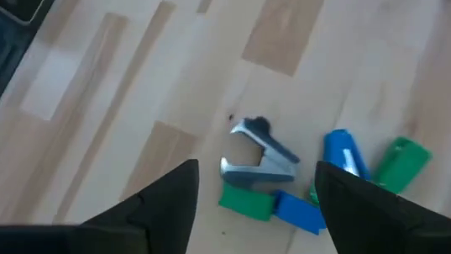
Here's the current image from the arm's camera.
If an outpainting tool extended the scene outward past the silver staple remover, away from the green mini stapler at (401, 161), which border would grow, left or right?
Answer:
Left.
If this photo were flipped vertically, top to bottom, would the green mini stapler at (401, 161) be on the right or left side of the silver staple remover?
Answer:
Right.
